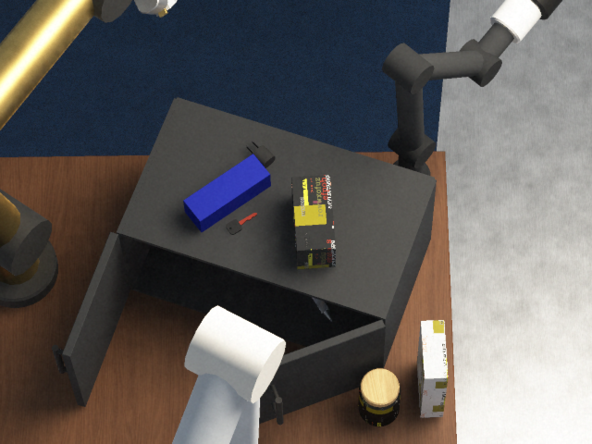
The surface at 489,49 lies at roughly 3.52m from the camera.
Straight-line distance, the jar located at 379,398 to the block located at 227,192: 0.41m.
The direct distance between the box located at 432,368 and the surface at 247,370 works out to 0.78m.
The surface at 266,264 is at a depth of 3.41m.
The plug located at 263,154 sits 3.47m from the camera.
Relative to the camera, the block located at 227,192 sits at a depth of 3.42m.
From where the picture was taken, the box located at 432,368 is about 3.39m away.
